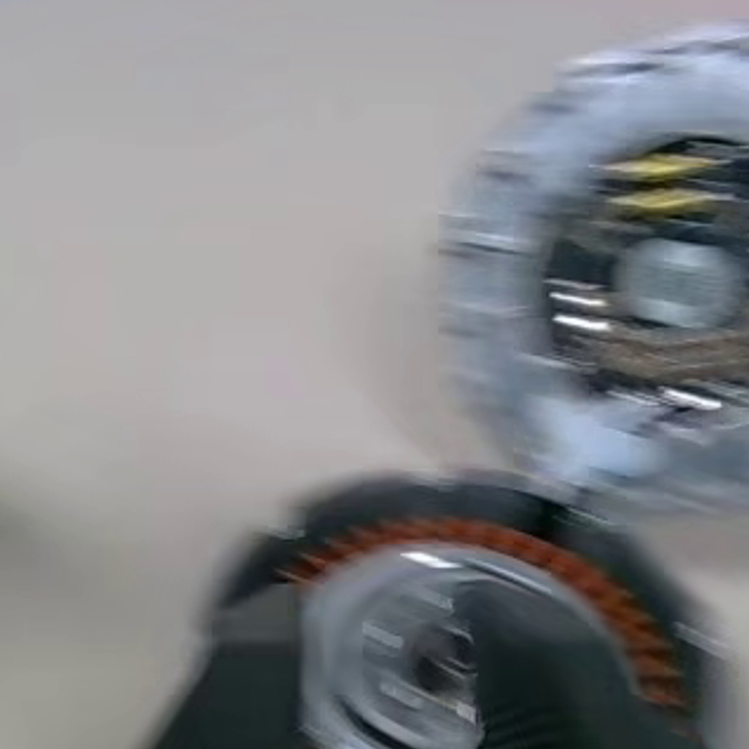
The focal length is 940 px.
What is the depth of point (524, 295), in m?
0.186
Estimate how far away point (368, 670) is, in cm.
15.8
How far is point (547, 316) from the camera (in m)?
0.186
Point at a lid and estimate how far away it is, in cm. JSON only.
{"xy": [707, 241], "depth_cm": 17.4}
